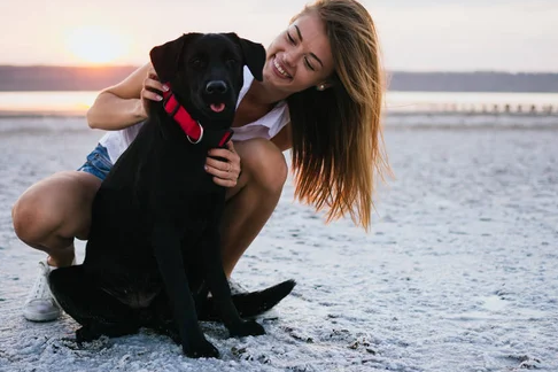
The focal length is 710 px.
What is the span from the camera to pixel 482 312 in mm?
3116

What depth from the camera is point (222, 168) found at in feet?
8.49

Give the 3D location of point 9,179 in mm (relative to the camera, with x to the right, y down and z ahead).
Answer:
(-2883, -68, 7625)

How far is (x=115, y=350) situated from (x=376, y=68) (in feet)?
5.46

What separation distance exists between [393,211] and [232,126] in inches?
117

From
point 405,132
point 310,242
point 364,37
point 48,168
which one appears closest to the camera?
point 364,37

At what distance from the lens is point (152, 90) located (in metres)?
2.63

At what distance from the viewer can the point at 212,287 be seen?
2690 mm

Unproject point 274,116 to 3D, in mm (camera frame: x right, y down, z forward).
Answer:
(-19, -325, 3330)

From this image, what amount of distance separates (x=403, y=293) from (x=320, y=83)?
1.09 m

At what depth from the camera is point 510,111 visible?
29184 mm

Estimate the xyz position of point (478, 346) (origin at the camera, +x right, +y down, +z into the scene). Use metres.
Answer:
(0.75, 0.60, 2.68)

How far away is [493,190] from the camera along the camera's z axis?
7329 millimetres

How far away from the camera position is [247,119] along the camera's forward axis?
3358 mm

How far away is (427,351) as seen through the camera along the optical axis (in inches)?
103

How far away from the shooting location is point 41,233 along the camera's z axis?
2872 mm

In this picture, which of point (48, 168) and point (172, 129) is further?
point (48, 168)

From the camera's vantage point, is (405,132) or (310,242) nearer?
(310,242)

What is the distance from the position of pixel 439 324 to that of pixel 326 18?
139 centimetres

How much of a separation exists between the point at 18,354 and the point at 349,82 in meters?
1.73

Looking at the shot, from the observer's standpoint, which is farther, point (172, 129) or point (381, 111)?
point (381, 111)

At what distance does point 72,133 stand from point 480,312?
43.1 ft

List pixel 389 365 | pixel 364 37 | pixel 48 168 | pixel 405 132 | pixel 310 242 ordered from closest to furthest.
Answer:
pixel 389 365 → pixel 364 37 → pixel 310 242 → pixel 48 168 → pixel 405 132
